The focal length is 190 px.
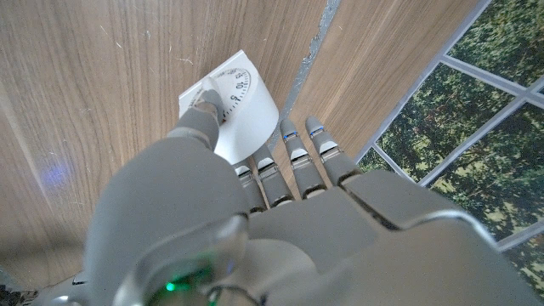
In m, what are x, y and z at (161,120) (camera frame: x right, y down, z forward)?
(-0.162, -0.052, 0.288)

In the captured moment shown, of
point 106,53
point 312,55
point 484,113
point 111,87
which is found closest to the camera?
point 106,53

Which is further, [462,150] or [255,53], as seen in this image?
[462,150]

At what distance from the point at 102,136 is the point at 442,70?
1.969ft

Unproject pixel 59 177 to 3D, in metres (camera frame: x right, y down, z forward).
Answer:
(-0.326, 0.028, 0.298)

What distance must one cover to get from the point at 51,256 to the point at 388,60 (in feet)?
2.536

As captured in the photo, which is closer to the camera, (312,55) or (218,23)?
(218,23)

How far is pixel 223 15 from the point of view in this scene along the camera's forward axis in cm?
22.9

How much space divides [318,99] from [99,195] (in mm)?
429

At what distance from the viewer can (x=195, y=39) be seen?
0.773 feet

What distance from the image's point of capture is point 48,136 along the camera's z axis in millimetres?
256

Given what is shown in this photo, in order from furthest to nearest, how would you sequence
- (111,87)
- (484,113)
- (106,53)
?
(484,113)
(111,87)
(106,53)

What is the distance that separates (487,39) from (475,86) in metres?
0.070

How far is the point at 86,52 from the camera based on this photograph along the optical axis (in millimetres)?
212

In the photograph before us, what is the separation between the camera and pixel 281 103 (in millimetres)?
335

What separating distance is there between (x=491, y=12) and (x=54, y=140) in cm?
69.7

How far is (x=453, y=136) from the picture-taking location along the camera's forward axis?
35.3cm

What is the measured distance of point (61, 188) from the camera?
0.311 metres

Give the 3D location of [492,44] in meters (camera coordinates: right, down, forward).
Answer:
(0.373, -0.172, 0.317)

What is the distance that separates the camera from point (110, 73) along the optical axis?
231mm

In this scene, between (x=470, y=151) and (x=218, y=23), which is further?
(x=470, y=151)

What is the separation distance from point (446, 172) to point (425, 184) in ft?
0.134

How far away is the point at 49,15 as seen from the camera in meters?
0.187
